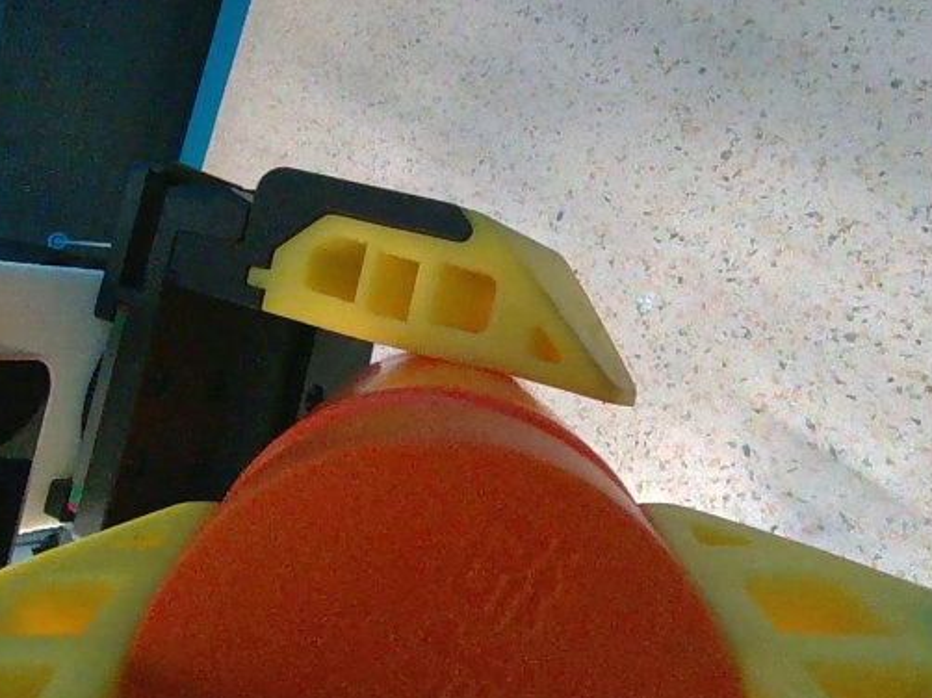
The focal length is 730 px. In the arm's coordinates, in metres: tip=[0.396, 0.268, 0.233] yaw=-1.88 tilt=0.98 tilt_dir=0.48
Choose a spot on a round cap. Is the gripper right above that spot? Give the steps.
Round cap: at (435, 581)
Where the gripper would land: (911, 444)
Error right in the image ≈ 0.028 m (measured parallel to the ground, though from here the point appears left of the landing spot)
Error up in the image ≈ 0.005 m (measured parallel to the ground, though from here the point appears below the landing spot)
Image right, in the arm's axes = (cos(yaw), sin(yaw)) = (cos(-1.88), sin(-1.88)) = (-0.304, -0.953)
Image up, in the arm's axes = (-sin(yaw), cos(yaw)) = (0.953, -0.304)
Move = error right × image right + error up × image up = 0.028 × (-0.304, -0.953) + 0.005 × (0.953, -0.304) = (-0.004, -0.028) m
Goal = tip + move = (0.396, 0.268) + (-0.004, -0.028) = (0.392, 0.240) m
Length of the move = √((-0.004)² + (-0.028)²) = 0.028 m
Lined up (within 0.02 m)? 0.028 ≥ 0.02, so no
